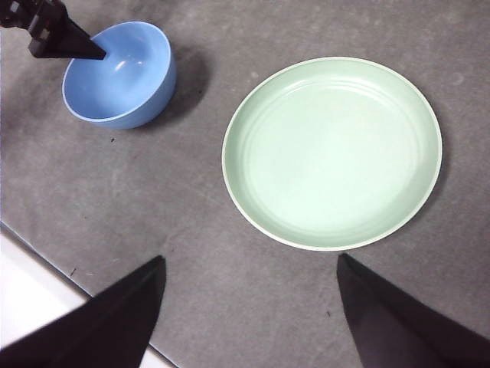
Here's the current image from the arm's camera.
Query: Grasp planning: width of the blue bowl?
A: 41.0 centimetres
B: 23.4 centimetres
C: 13.4 centimetres
D: 71.9 centimetres
Result: C
Query: I'm wondering whether the green plate is less wide than 10 centimetres.
A: No
B: Yes
Result: A
Query: If I drew a straight line from the green plate at column 332, row 146 to the blue bowl at column 119, row 91, how long would it be?
A: 28.2 centimetres
B: 16.6 centimetres
Result: A
Query: Give me the depth of the blue bowl.
A: 44.8 centimetres
B: 86.6 centimetres
Result: A
